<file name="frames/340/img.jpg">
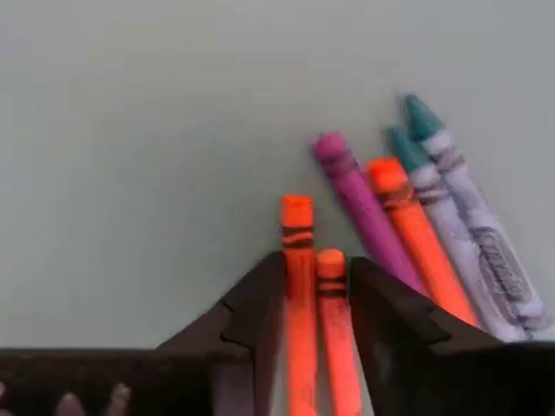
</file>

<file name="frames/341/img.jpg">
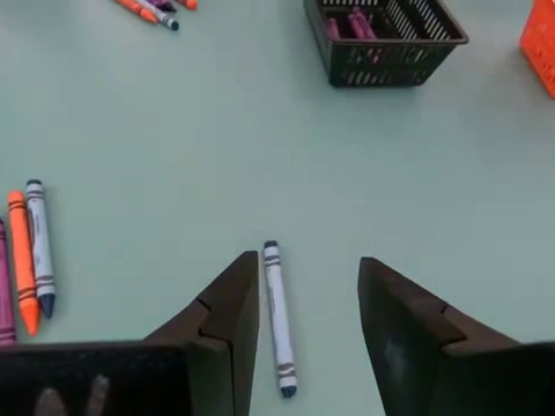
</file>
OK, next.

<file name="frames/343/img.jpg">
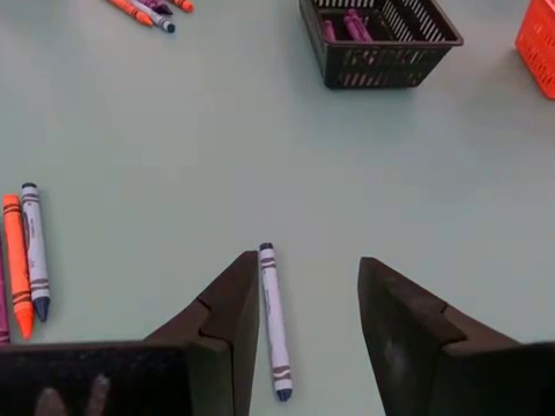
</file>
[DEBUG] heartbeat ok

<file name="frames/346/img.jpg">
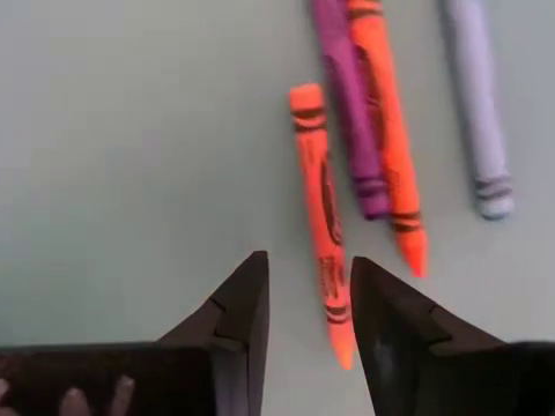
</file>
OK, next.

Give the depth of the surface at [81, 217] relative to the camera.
About 9.0cm

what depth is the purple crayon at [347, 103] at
About 9.1cm

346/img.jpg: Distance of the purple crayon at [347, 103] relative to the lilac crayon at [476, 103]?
About 3.3cm

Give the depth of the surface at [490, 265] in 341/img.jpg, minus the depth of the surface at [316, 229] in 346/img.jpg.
12.6cm

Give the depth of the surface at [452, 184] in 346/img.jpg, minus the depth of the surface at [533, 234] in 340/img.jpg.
-2.4cm

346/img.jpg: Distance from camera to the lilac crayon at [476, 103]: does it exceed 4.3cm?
Yes

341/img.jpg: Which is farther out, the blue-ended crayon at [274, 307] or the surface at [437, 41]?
The surface at [437, 41]

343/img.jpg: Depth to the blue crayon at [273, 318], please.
About 18.9cm

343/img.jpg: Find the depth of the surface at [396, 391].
About 7.8cm

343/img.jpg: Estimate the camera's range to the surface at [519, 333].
About 20.0cm

